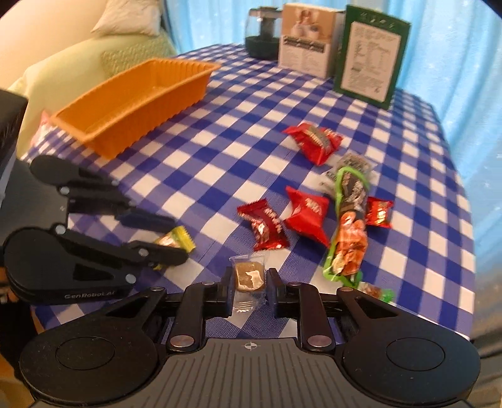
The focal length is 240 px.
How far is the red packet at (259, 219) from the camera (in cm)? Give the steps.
Actual size ≈ 4.9 cm
Edge pixels: (252, 202), (273, 249)
Apparent size = √((273 − 252)² + (249 − 202)²) = 51 px
Distance = focal length × actual size / apparent size = 240 × 4.9 / 51 = 23.1 cm
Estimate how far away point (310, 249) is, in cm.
21.1
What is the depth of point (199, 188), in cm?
25.7
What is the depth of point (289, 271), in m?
0.198
